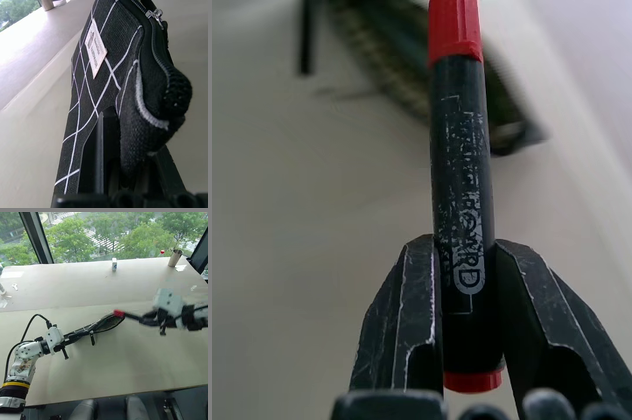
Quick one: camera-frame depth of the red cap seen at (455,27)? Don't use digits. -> ten centimetres
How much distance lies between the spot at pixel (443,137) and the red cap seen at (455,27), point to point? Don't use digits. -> four centimetres
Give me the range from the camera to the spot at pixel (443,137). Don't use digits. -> ten centimetres
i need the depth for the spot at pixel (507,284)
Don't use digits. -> eight centimetres
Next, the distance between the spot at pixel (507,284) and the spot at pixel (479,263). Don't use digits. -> one centimetre
